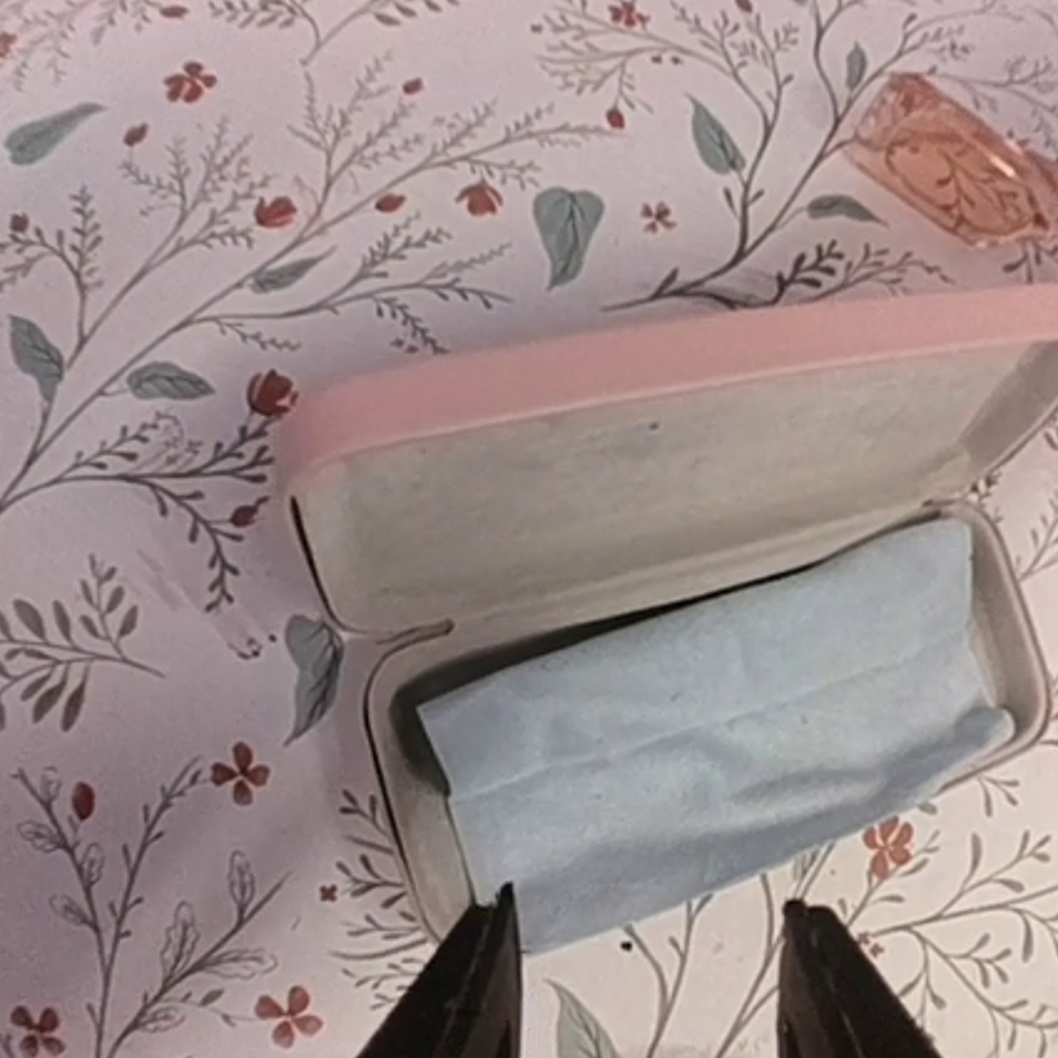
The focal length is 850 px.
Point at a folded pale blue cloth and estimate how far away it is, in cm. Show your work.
Position in the image: (718, 738)
Edge pixels: (682, 607), (773, 866)
Size in pixels = √((773 - 682)² + (866 - 607)²) = 275 px
True size ≈ 6.0 cm
Depth = focal length · true size / size in pixels = 850 · 6.0 / 275 = 18.5 cm
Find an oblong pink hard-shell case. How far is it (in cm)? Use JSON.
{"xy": [680, 426], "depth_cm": 13.8}
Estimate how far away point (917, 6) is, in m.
0.296
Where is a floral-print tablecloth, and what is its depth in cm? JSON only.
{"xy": [83, 302], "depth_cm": 18.0}
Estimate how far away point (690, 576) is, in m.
0.192
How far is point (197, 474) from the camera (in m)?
0.177
